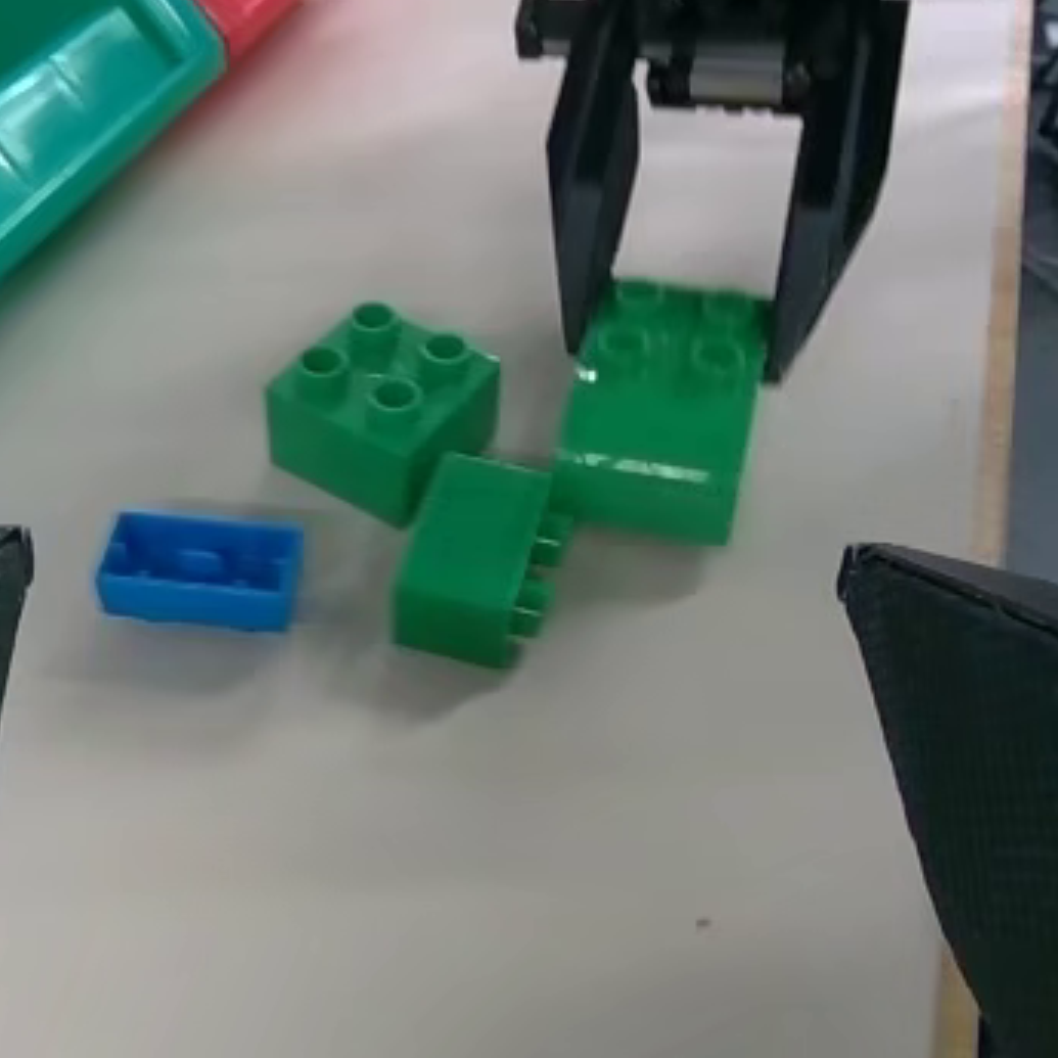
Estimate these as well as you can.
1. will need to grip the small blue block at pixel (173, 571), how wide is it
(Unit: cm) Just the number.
1.7
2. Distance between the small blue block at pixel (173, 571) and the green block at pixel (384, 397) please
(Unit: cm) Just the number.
5.0
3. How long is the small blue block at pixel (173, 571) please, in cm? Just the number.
3.4
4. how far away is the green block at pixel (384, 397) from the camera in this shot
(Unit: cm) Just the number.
22.1
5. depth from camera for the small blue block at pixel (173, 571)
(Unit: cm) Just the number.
20.7
